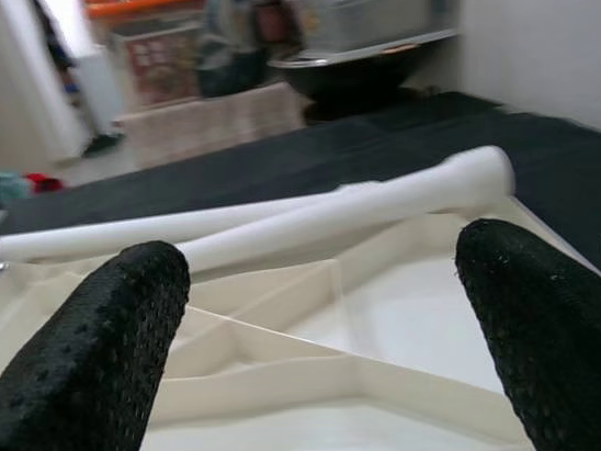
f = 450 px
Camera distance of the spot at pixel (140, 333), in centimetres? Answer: 7.6
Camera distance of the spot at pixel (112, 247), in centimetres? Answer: 43.3
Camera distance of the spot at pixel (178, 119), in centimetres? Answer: 118.2
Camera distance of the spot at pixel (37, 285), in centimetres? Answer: 41.2
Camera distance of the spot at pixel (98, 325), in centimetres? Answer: 6.6
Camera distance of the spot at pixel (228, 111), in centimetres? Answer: 118.7
